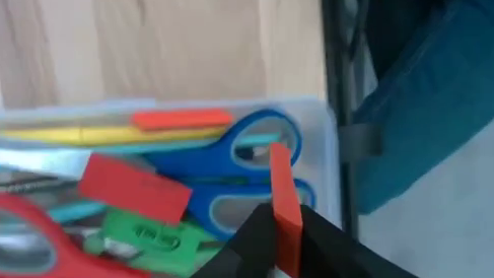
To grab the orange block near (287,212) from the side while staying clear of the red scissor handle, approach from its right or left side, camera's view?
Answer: right
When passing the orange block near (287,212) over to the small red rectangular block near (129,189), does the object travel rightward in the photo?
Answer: no
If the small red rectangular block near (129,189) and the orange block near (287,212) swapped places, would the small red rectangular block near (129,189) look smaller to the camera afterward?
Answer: no
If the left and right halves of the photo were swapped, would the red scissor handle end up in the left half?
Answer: no
